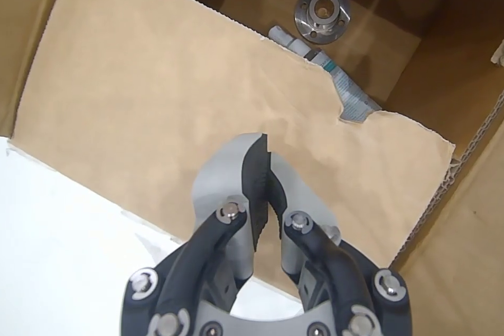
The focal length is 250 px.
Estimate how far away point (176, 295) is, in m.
0.066
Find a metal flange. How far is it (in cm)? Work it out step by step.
Pixel: (322, 15)
Edges: (296, 4), (347, 27)
Span in pixels = √((347 - 296)² + (27 - 4)²) = 56 px
Physical span ≈ 5.8 cm
Distance from the camera = focal length · physical span / span in pixels = 250 · 5.8 / 56 = 25.9 cm
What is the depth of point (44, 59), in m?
0.135
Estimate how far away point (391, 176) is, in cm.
13.1
